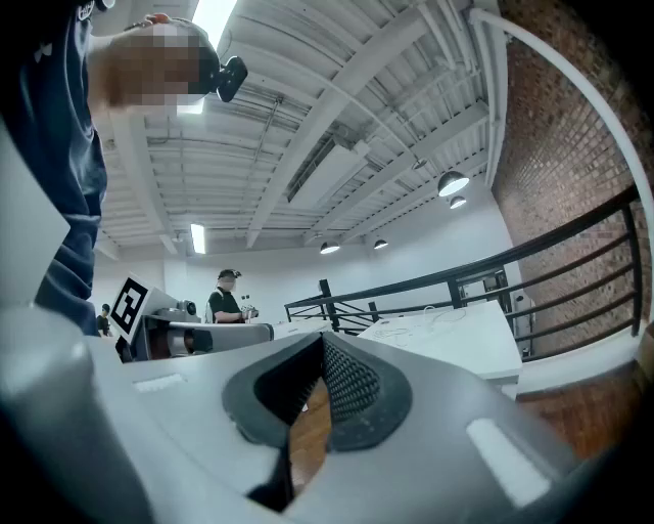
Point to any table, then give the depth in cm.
x=450, y=333, 53 centimetres

